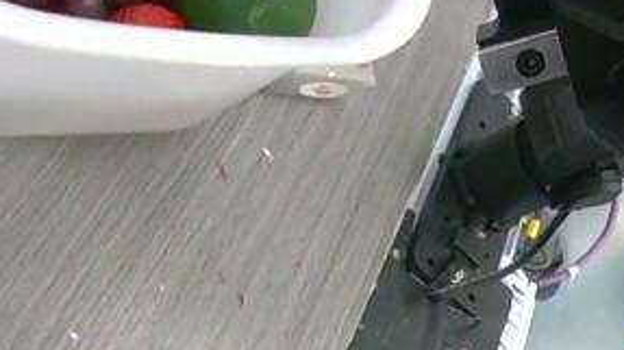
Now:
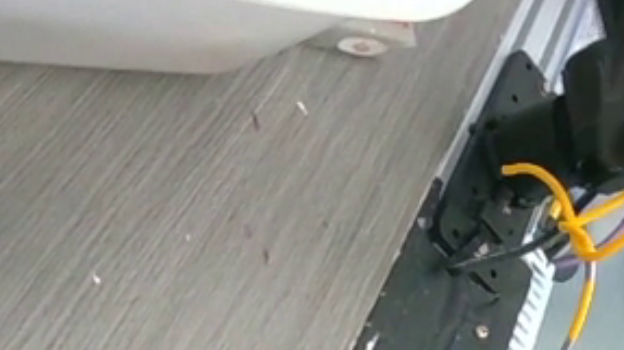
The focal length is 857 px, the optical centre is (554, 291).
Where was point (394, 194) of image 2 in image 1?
[366, 229]
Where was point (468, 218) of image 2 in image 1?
[442, 246]
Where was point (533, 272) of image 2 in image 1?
[514, 293]
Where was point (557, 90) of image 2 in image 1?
[521, 115]
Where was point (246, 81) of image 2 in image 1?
[211, 133]
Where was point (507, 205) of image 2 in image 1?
[481, 230]
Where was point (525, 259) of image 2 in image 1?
[504, 281]
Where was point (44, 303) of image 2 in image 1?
out of view
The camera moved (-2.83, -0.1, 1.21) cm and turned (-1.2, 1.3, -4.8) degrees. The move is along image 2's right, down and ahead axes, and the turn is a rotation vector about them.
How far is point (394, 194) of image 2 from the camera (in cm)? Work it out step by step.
In image 1: (366, 229)
Lens distortion: small
Without the rotation = (366, 229) rotated by (1.2, -1.3, 4.8) degrees = (352, 194)
Parallax in x = 352 − 394 = -42 px
Pixels from centre = 352 − 554 = -202 px
Depth = (focal length × move right − pixels from centre × move ahead) / parallax = (857 × (-2.83) − (-202) × 1.21) / (-42) = (-2425.31 − (-244.42)) / (-42) = -2180.89 / (-42) = 51.9 cm
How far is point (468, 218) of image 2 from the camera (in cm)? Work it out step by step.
In image 1: (442, 246)
Lens distortion: small
Without the rotation = (442, 246) rotated by (1.2, -1.3, 4.8) degrees = (427, 218)
Parallax in x = 427 − 468 = -41 px
Pixels from centre = 427 − 554 = -127 px
Depth = (focal length × move right − pixels from centre × move ahead) / parallax = (857 × (-2.83) − (-127) × 1.21) / (-41) = (-2425.31 − (-153.67)) / (-41) = -2271.64 / (-41) = 55.4 cm
